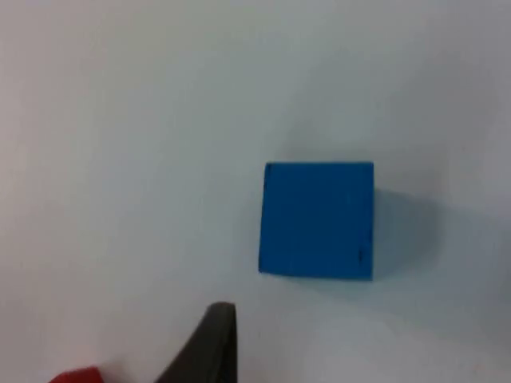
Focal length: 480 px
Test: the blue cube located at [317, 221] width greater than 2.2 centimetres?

yes

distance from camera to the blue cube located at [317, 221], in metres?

0.221 metres

